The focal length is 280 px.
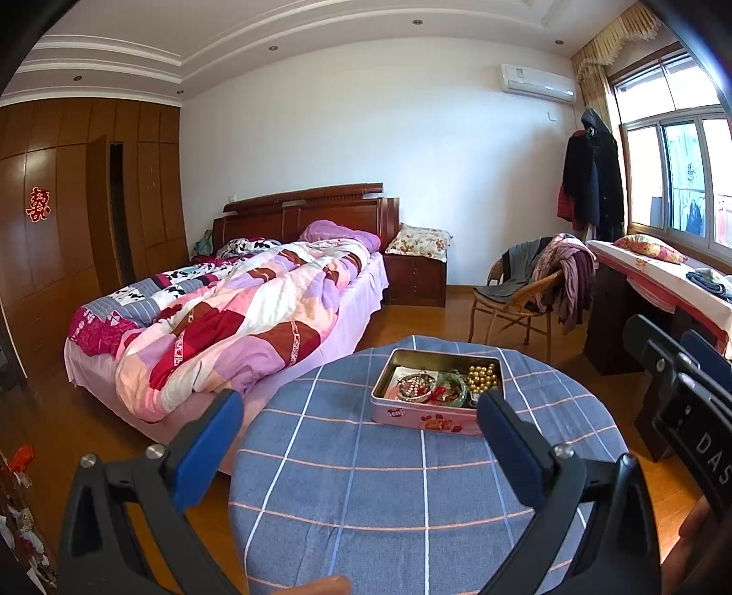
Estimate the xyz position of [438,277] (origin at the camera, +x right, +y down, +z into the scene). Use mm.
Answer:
(657, -279, 2204)

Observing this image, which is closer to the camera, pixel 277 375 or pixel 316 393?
pixel 316 393

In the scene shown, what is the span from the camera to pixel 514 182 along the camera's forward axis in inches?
81.43

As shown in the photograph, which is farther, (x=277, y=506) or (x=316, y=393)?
(x=316, y=393)

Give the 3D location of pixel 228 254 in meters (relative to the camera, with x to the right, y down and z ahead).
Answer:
(-1.182, -0.523, 2.337)

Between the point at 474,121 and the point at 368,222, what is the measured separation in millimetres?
1420

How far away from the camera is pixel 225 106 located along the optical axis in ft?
7.833

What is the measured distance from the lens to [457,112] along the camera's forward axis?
1.962 metres

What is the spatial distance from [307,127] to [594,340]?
3018 mm

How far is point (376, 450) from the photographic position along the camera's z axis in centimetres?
34.4

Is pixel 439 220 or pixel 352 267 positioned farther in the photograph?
pixel 439 220

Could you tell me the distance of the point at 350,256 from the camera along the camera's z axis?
1739mm

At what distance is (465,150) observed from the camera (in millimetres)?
2088

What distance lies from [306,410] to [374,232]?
6.859 feet

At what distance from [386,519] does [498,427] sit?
243 mm

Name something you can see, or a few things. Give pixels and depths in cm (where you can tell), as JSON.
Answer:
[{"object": "pink open tin", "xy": [427, 419], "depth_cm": 36.3}, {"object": "covered desk", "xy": [663, 284]}, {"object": "green bangle", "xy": [451, 387]}, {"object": "gold bead strand", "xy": [482, 375]}, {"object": "blue checked cloth", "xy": [366, 494], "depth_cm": 27.9}, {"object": "patchwork quilt", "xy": [228, 315], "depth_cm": 93.4}]

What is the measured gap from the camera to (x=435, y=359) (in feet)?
1.609

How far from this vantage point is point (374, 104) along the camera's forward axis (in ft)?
6.934
